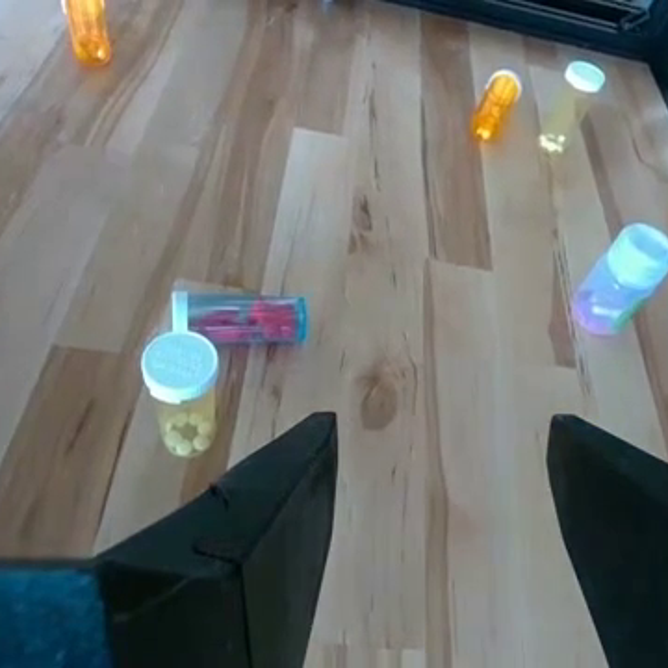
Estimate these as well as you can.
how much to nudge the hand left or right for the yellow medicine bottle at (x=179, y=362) left by 3.6in
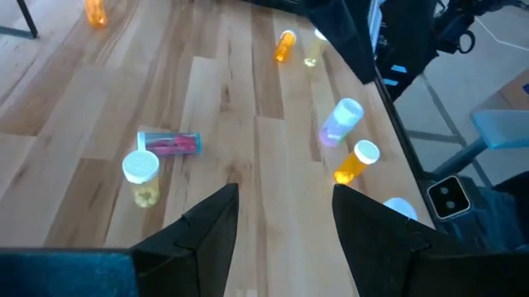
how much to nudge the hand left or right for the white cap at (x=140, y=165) left by 4.3in
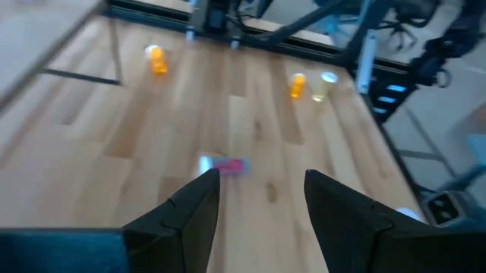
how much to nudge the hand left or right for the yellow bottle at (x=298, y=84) right by 4.0in
